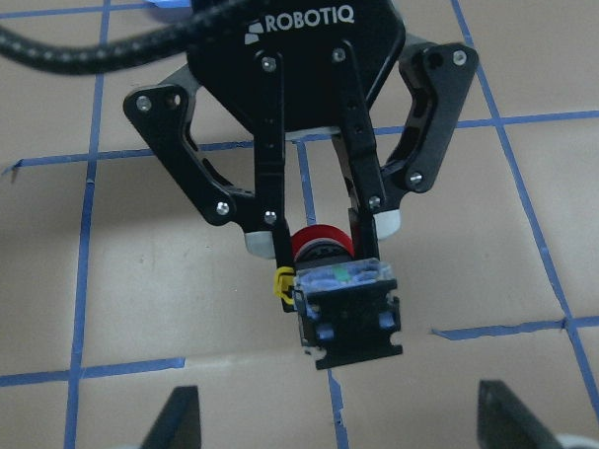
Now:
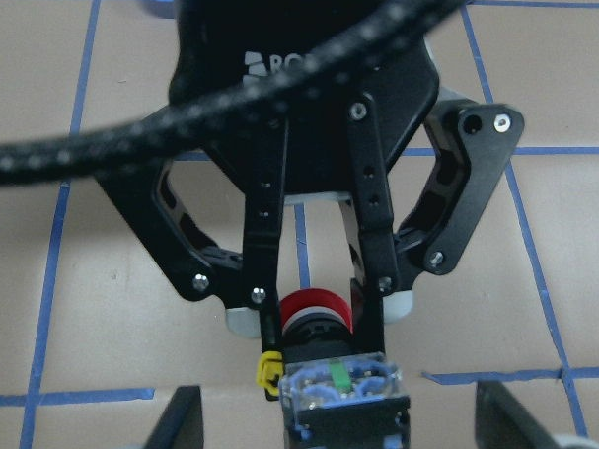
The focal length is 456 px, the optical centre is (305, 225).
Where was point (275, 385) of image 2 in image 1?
[290, 295]
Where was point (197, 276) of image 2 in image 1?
[220, 204]
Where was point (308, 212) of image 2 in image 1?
[315, 190]
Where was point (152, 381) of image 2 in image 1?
[182, 351]
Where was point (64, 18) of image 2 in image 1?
[78, 30]
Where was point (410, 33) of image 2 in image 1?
moved
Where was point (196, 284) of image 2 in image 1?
[219, 210]
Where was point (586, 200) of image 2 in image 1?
[581, 162]
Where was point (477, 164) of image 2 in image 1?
[442, 94]
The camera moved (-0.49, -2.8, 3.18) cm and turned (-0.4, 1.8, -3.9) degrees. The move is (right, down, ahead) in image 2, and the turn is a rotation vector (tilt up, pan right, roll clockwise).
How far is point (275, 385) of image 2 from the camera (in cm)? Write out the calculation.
Match in image 1: (290, 295)
Lens distortion: small
Without the rotation = (290, 295) rotated by (0.4, -1.8, 3.9) degrees = (271, 290)
Parallax in y = 290 - 385 = -95 px
Pixels from centre = 290 - 225 = 65 px
Depth = (focal length * move down - pixels from centre * move ahead) / parallax = (456 * (-2.8) - 65 * 3.18) / (-95) = (-1276.8 - 206.7) / (-95) = -1483.5 / (-95) = 15.6 cm
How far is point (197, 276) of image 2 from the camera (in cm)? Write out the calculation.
Match in image 1: (220, 204)
Lens distortion: small
Without the rotation = (220, 204) rotated by (0.4, -1.8, 3.9) degrees = (207, 194)
Parallax in y = 194 - 276 = -82 px
Pixels from centre = 194 - 225 = -31 px
Depth = (focal length * move down - pixels from centre * move ahead) / parallax = (456 * (-2.8) - (-31) * 3.18) / (-82) = (-1276.8 - (-98.58)) / (-82) = -1178.22 / (-82) = 14.4 cm
